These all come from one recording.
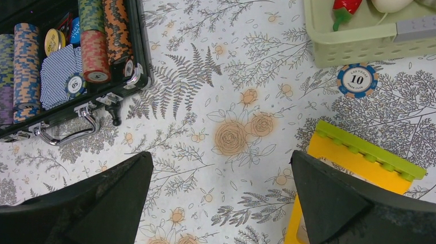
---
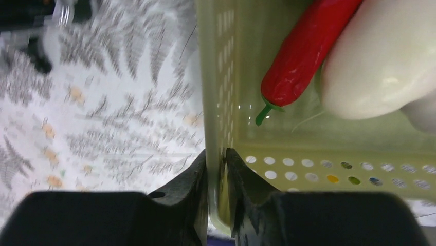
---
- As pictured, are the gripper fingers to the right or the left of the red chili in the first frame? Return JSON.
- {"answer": "left"}
